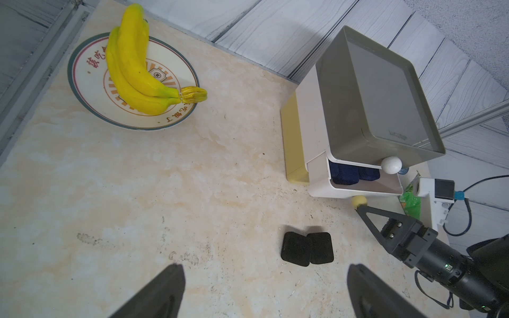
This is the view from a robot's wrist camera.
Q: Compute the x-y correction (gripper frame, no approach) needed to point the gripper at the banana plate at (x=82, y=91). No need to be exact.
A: 287 mm to the left, 62 mm up
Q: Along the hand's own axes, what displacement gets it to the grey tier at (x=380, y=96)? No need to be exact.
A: 192 mm to the right, 54 mm up, 237 mm forward
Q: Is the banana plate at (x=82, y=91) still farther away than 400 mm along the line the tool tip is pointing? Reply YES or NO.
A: NO
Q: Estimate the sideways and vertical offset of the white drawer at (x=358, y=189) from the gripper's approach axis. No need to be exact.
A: 189 mm to the right, 103 mm down
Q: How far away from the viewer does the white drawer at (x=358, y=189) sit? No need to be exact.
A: 343 mm
